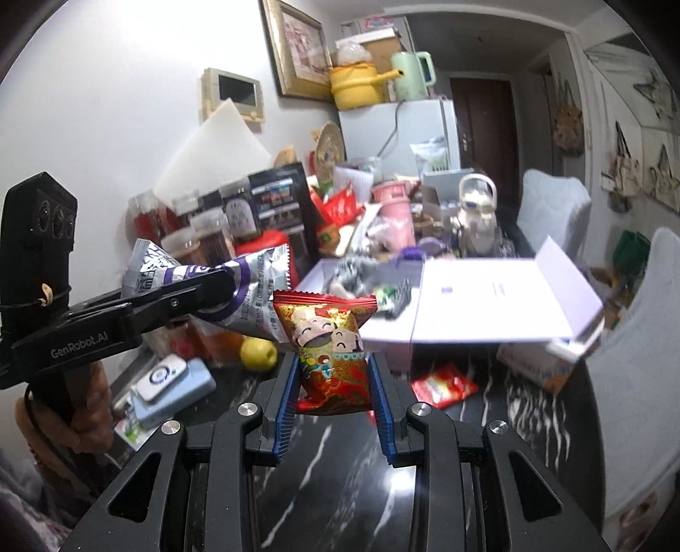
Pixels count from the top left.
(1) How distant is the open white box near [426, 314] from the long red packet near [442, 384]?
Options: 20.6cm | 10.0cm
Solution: 10.0cm
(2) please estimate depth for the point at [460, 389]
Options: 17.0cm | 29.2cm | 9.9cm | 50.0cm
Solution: 29.2cm
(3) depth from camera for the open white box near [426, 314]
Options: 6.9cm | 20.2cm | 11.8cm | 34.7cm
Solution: 34.7cm
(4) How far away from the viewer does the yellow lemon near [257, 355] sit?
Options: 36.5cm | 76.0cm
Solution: 36.5cm
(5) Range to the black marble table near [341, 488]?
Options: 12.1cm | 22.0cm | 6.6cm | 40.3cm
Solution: 22.0cm
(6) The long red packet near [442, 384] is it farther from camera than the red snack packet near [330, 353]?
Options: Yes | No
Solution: Yes
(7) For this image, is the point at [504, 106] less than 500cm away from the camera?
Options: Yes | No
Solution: Yes
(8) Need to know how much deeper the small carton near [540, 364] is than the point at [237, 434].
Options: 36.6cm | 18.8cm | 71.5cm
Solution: 18.8cm
